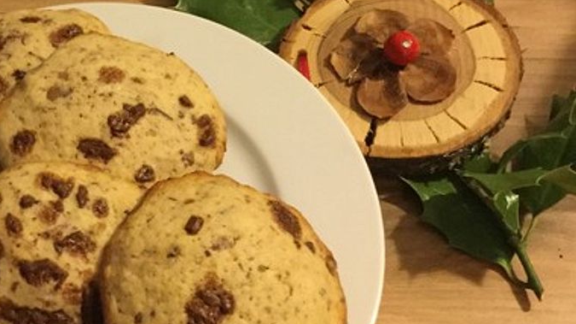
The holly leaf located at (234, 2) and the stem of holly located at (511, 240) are 6.0 inches apart.
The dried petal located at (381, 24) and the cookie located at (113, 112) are 5.3 inches apart.
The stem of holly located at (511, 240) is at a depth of 20.6 inches.
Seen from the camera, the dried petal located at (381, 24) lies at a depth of 22.2 inches.
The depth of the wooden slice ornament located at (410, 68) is 21.7 inches.
